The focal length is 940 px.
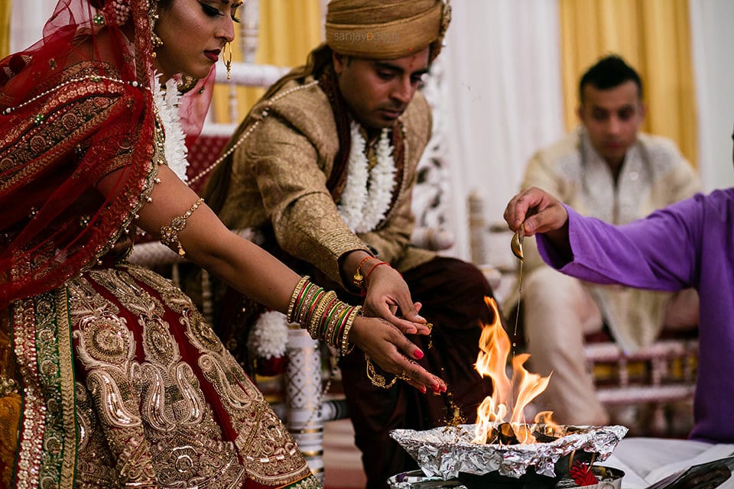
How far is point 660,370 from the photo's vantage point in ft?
13.6

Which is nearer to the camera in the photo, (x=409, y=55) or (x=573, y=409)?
(x=409, y=55)

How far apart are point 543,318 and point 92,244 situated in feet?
7.75

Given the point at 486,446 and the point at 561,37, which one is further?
the point at 561,37

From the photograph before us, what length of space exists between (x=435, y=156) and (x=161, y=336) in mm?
1639

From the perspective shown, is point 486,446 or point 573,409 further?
point 573,409

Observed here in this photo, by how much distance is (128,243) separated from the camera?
1902 millimetres

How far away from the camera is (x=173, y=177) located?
5.75 feet

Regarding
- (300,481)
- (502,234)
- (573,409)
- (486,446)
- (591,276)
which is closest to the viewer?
(486,446)

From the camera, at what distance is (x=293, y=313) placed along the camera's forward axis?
174 cm

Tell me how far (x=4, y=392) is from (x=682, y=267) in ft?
5.53

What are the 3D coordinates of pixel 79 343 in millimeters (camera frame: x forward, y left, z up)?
(1670, 513, -177)

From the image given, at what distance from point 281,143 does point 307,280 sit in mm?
740

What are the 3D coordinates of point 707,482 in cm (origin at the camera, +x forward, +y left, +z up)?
(160, -58, -41)

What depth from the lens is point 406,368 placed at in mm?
1640

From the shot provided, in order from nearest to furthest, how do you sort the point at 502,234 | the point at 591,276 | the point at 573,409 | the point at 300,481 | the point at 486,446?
the point at 486,446 → the point at 300,481 → the point at 591,276 → the point at 573,409 → the point at 502,234

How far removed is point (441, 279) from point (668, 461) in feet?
2.49

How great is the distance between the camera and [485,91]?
18.8ft

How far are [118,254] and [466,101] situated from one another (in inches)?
157

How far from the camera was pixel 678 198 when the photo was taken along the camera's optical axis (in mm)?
4383

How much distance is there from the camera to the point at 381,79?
8.25ft

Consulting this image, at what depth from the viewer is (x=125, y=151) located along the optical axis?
1.70 meters

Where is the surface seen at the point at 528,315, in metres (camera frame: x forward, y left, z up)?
(3.82, -0.66, -0.29)
